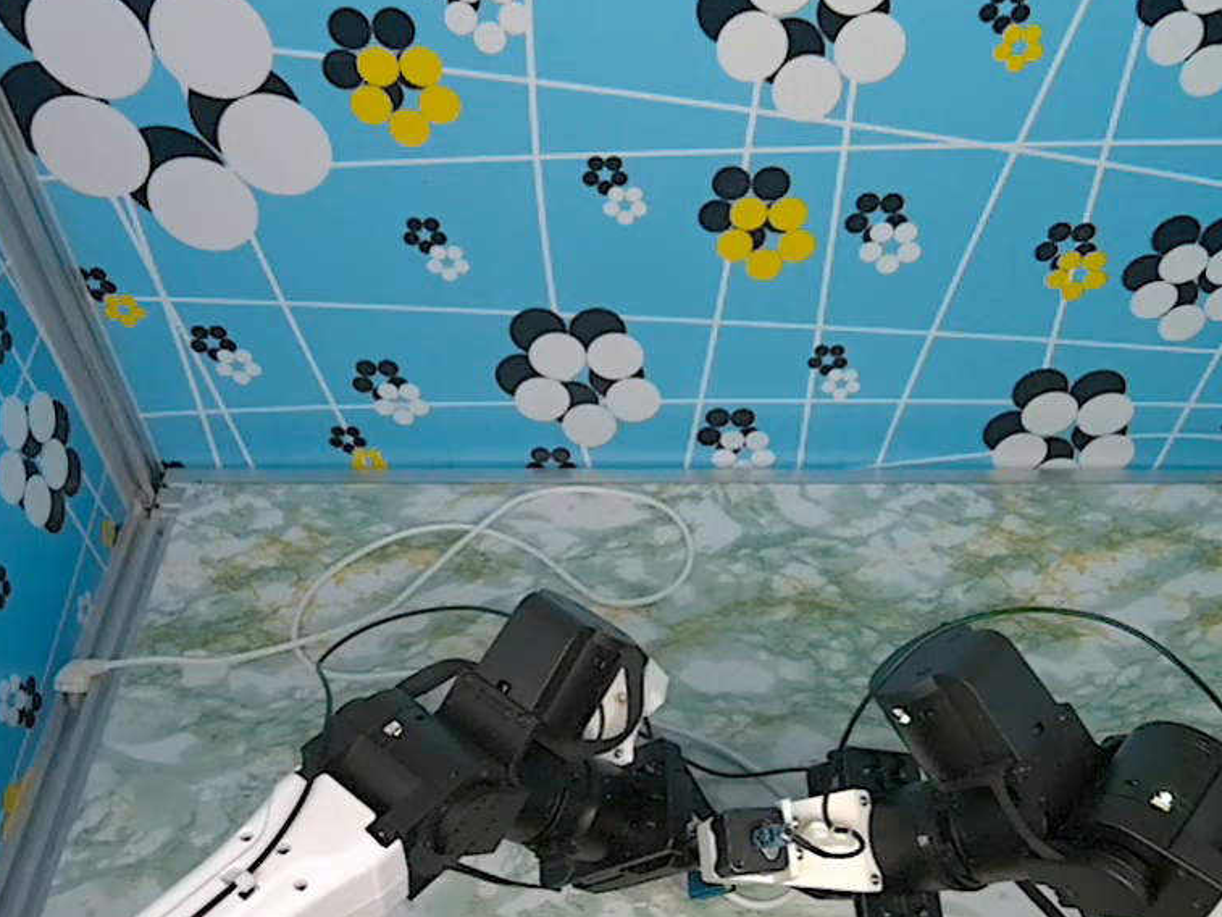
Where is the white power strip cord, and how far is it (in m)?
(73, 678), 1.085 m
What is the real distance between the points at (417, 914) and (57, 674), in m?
0.43
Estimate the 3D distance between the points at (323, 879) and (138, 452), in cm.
86.5
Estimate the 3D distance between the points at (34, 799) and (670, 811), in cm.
69.5
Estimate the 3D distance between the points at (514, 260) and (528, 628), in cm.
60.0
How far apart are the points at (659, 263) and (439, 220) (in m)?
0.20
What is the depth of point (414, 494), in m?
1.23
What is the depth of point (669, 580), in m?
1.14
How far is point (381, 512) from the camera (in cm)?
120.2
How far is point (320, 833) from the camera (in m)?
0.50
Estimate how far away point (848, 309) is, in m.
1.12
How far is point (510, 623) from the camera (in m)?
0.58
